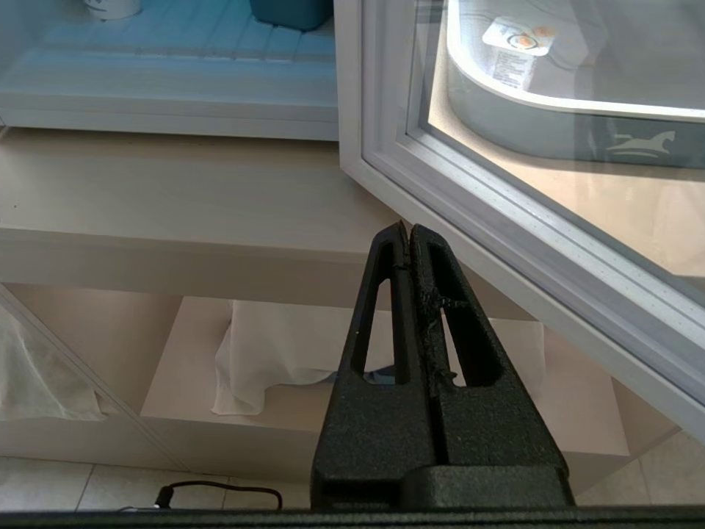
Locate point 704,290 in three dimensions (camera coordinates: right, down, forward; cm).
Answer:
(20.3, 1.5, 26.8)

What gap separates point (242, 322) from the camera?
28.43 inches

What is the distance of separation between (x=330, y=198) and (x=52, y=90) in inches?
10.50

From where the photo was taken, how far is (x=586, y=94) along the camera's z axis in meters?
0.50

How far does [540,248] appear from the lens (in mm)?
296

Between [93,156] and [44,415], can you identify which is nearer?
[93,156]

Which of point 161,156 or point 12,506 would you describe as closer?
point 161,156

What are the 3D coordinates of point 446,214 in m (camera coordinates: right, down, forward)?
(0.067, -0.035, 0.340)

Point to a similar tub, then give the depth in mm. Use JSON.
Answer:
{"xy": [518, 51], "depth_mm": 449}

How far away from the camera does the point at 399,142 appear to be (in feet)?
1.15

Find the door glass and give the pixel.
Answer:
(631, 183)

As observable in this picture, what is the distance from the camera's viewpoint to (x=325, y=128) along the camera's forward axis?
1.420 ft

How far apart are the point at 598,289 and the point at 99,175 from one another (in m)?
0.42

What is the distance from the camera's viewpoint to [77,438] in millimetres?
968

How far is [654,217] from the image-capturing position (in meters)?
0.41

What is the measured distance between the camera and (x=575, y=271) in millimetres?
284

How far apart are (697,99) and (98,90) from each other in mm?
604

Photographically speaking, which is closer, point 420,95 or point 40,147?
point 420,95

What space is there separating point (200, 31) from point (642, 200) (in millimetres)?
456
